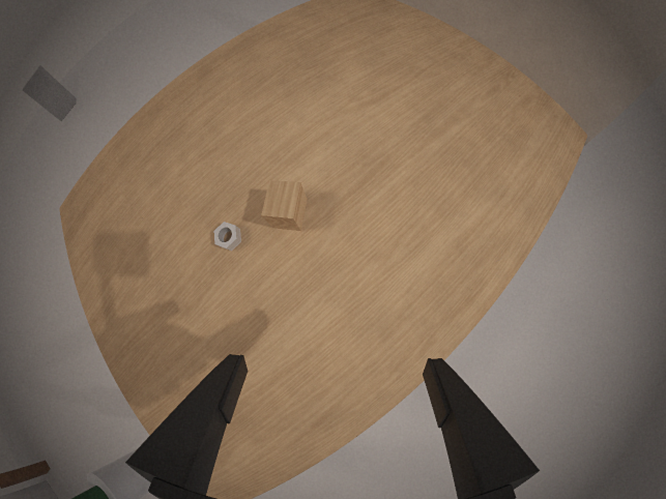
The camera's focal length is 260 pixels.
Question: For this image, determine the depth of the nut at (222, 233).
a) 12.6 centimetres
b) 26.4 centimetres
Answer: b

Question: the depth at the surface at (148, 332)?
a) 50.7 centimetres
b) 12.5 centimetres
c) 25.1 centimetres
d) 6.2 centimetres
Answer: c

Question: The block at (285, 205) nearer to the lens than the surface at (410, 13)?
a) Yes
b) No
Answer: a

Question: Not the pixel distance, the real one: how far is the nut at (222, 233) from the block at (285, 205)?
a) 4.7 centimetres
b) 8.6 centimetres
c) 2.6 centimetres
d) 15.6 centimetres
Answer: b

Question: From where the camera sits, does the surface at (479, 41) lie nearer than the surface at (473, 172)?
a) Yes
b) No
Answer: b

